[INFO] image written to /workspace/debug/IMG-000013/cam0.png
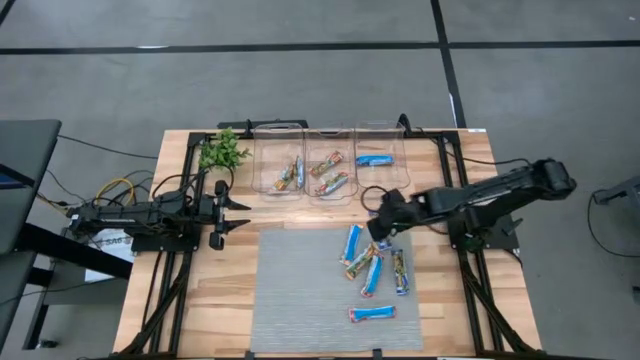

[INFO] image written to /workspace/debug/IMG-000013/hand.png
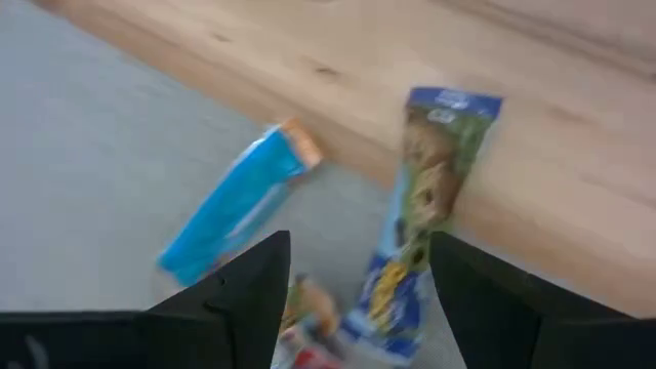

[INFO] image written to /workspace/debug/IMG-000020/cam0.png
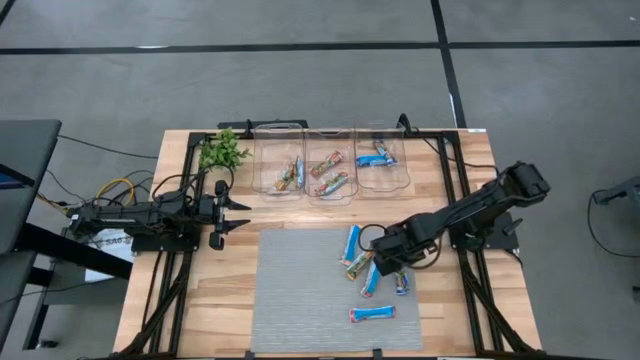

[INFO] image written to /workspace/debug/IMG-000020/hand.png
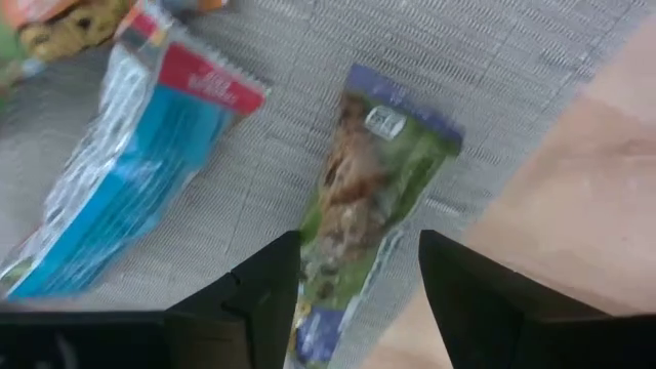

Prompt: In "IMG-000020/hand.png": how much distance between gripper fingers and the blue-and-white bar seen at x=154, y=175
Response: Looks like 0.072 m.

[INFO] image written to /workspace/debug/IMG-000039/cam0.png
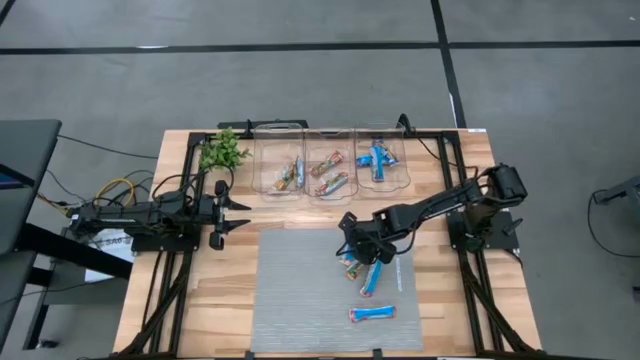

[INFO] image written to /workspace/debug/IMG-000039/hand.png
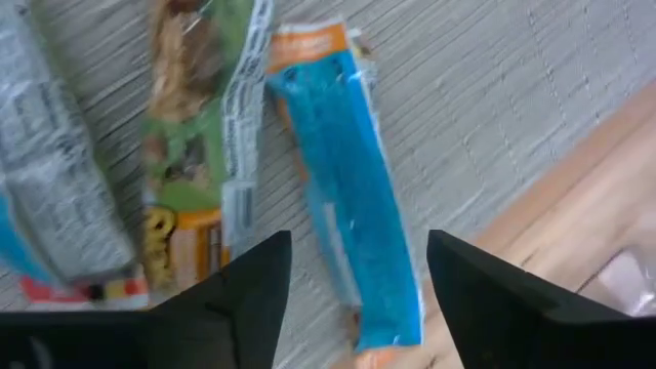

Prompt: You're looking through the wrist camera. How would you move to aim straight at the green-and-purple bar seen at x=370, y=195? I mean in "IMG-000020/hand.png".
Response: Approximately 0.003 m to the right and 0.015 m up.

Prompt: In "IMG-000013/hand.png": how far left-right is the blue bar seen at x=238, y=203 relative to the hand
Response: Close to 0.063 m to the left.

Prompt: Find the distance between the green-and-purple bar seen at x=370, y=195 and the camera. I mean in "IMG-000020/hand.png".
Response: I'd say 0.106 m.

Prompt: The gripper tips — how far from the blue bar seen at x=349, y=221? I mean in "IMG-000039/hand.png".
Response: Something like 0.017 m.

